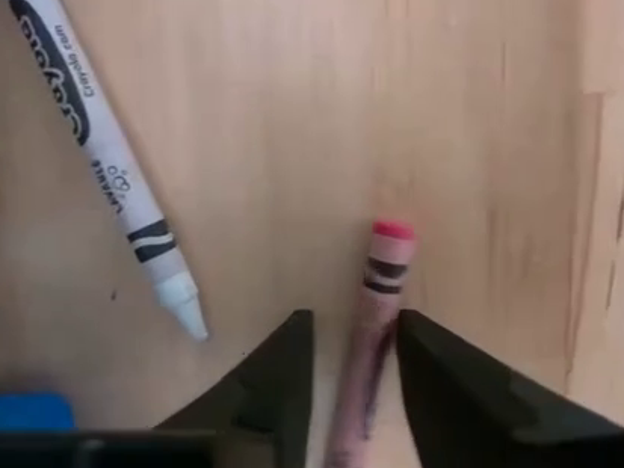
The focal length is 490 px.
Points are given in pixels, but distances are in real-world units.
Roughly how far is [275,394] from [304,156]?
0.167 feet

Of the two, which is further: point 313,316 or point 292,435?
point 313,316

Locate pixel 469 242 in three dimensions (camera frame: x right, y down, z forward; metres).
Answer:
(0.033, 0.002, 0.104)

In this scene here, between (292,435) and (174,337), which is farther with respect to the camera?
(174,337)

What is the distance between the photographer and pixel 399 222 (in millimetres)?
102

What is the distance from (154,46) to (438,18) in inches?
2.19

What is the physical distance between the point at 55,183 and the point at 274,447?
0.074m

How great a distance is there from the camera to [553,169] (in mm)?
101

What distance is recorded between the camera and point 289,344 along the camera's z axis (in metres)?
0.084

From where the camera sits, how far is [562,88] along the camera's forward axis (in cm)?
9.9

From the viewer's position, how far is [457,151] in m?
0.100

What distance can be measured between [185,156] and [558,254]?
3.21 inches

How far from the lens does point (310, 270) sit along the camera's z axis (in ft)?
0.338

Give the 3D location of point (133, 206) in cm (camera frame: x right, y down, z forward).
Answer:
(-3.6, -0.6, 9.9)

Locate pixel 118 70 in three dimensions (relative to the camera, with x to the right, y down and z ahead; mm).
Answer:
(-38, -32, 96)

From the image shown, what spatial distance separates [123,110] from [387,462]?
96 millimetres

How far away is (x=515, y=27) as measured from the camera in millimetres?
97

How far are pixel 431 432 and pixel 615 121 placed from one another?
0.073 m

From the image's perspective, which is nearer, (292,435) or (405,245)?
(292,435)

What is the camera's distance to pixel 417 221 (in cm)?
10.3

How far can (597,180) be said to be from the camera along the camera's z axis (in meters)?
0.102
